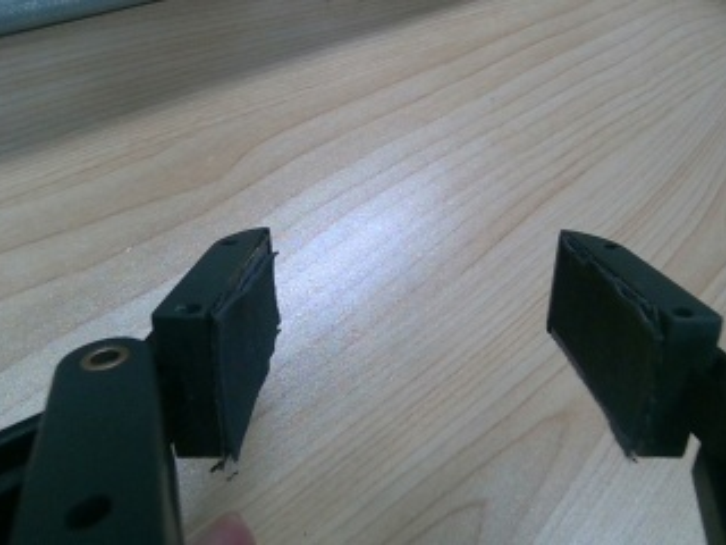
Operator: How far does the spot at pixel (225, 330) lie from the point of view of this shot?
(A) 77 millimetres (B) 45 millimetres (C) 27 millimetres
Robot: A
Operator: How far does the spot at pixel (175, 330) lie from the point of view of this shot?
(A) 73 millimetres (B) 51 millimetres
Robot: A
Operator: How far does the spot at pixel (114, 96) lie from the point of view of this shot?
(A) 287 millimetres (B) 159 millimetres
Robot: B
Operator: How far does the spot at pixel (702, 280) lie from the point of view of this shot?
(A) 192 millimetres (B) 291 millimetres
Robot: A
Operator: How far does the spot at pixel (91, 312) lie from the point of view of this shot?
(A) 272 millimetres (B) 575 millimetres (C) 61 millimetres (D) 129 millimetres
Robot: D
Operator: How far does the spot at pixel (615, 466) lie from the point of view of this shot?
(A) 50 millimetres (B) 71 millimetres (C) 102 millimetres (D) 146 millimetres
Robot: D
